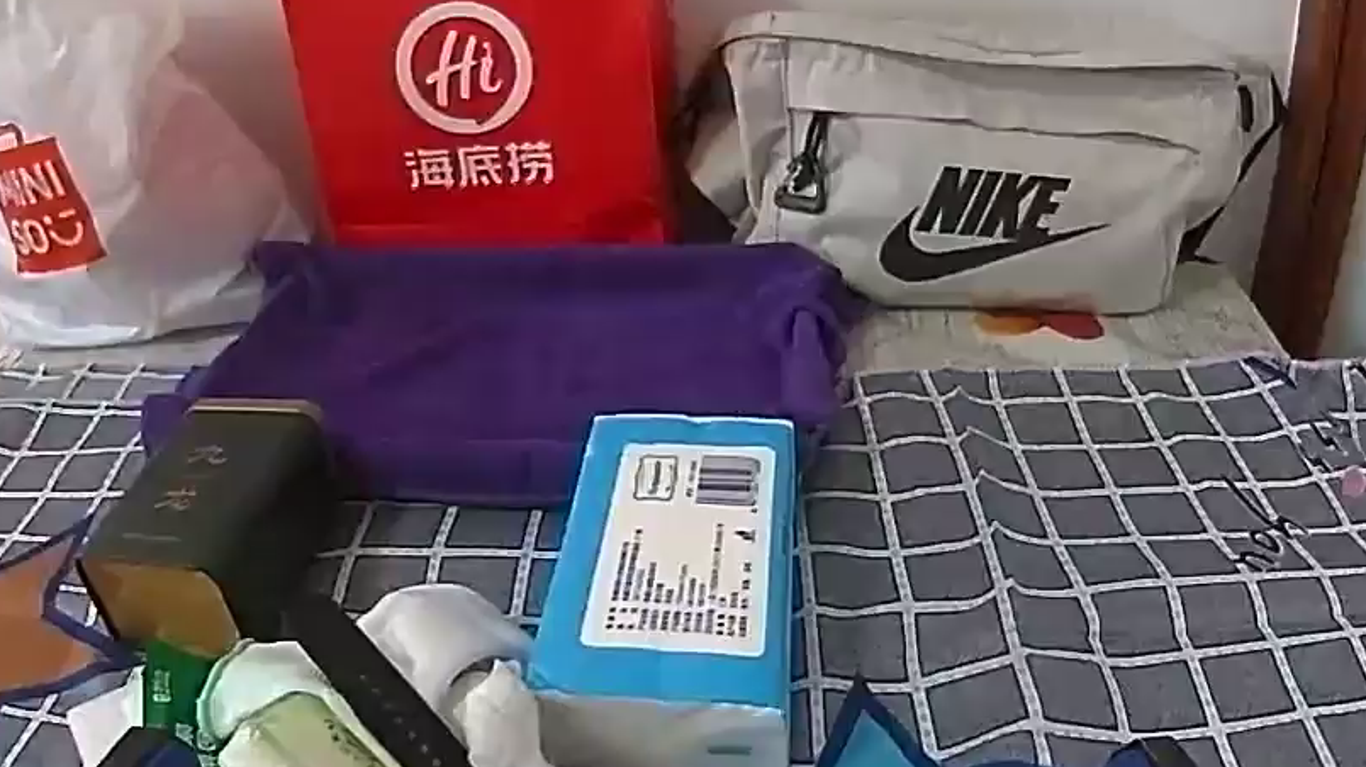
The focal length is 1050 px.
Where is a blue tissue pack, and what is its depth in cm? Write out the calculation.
Location: (662, 643)
Endpoints: (546, 598), (792, 606)
Apparent size = √((792 − 546)² + (606 − 598)²) = 246 px
Actual size ≈ 8.9 cm
Depth = focal length × actual size / apparent size = 1050 × 8.9 / 246 = 38.0 cm
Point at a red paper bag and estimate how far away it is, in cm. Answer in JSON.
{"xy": [482, 53], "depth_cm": 59.1}
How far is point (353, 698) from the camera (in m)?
0.336
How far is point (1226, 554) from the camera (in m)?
0.444
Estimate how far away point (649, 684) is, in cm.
34.6
